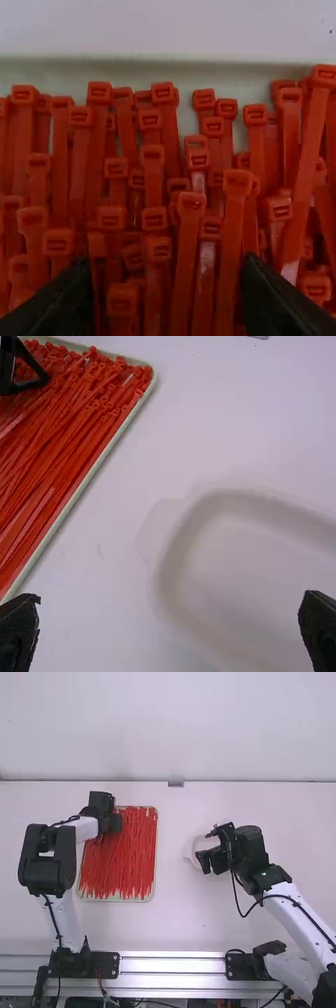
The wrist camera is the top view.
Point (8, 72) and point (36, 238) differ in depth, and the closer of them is point (36, 238).
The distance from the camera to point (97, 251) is 9.2 cm.
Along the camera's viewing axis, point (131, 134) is 11.0 cm out.
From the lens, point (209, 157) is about 10.1 cm away.
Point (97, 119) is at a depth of 10.8 cm.
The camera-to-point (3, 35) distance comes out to 12.2 cm.
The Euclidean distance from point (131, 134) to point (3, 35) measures 7.6 cm.
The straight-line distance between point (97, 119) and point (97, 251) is 5.0 cm.
